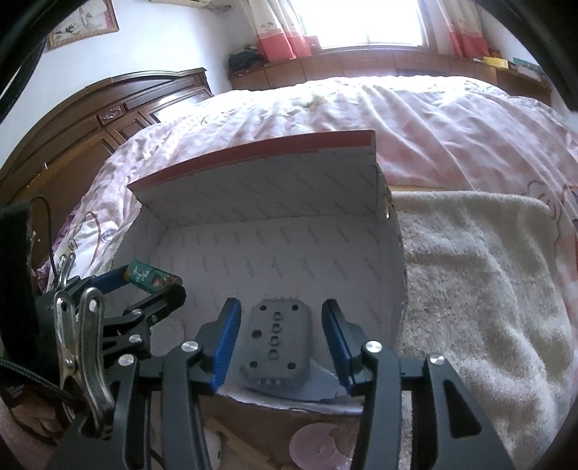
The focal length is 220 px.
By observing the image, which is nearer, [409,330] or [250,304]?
[409,330]

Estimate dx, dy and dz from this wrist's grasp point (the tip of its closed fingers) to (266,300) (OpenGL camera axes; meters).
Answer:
(-0.011, -0.004, -0.033)

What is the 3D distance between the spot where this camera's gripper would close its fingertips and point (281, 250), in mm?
79

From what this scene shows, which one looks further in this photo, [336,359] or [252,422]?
[252,422]

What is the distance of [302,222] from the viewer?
0.213 metres

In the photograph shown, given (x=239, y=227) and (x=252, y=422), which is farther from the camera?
(x=239, y=227)

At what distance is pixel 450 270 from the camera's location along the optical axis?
0.138 meters

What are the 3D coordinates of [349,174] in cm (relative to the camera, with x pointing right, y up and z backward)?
(5.4, 5.6, -15.8)

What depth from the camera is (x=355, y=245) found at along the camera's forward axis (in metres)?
0.179

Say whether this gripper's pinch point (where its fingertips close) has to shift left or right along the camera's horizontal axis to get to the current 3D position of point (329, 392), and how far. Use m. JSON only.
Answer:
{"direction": "right", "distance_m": 0.029}

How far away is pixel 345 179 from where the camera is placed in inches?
6.44

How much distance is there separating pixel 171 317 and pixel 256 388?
4.72 inches

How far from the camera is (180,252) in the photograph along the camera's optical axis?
24.7cm

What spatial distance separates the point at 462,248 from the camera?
141 mm

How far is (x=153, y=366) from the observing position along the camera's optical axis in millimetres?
65

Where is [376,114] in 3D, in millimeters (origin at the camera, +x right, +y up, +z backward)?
(156, 212, -283)

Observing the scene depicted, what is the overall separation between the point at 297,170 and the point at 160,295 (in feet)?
0.460

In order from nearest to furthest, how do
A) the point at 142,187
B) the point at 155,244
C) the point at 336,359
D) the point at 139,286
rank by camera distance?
the point at 336,359
the point at 139,286
the point at 142,187
the point at 155,244

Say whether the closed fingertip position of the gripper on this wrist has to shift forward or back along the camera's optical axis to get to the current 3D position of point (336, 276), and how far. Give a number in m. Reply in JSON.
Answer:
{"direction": "forward", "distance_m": 0.040}

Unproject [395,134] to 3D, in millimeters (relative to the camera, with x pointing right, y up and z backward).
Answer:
(161, 157, -249)

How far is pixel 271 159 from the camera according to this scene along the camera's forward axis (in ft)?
0.538

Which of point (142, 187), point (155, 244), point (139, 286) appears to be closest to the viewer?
point (139, 286)

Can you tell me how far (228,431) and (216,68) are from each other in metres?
2.470

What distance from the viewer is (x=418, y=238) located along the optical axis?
0.163m

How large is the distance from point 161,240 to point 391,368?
30.1cm

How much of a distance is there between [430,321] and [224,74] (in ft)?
8.269

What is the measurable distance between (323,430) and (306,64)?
2.404 meters
